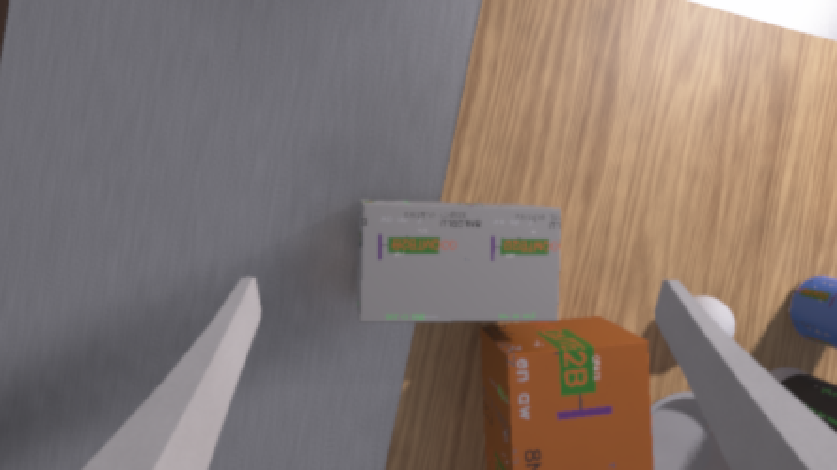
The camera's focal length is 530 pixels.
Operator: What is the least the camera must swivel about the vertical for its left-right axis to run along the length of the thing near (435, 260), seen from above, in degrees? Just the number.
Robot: 2
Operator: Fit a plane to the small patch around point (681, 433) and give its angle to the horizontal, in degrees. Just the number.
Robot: 0
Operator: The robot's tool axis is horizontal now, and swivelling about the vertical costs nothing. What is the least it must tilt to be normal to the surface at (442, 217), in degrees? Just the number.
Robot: 89
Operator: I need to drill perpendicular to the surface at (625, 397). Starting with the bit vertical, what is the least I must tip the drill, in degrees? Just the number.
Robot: 0
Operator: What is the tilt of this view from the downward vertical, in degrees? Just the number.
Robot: 9
